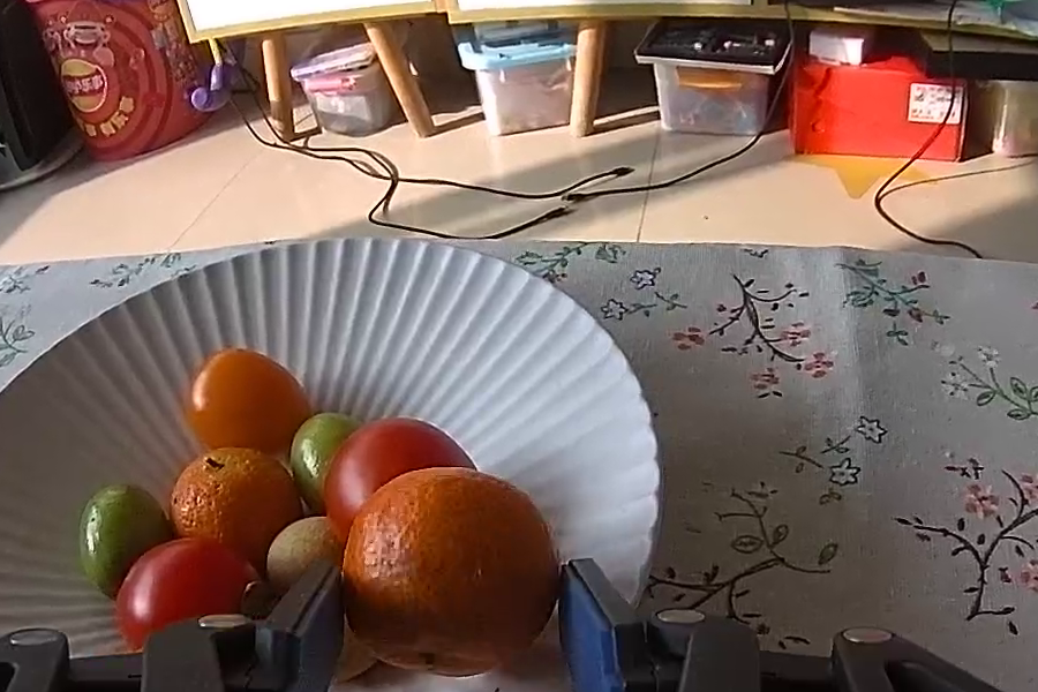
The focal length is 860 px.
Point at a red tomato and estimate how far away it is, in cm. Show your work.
Location: (388, 450)
Edges: (325, 496), (443, 433)
Span in the image = √((443 − 325)² + (496 − 433)²) = 134 px
Physical span ≈ 3.2 cm
Depth = focal length × physical span ÷ span in the image = 860 × 3.2 ÷ 134 = 20.5 cm
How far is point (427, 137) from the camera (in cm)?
115.6
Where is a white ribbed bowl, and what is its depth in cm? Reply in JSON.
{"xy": [458, 340], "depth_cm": 25.0}
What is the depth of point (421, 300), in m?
0.26
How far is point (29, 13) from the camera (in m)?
1.17
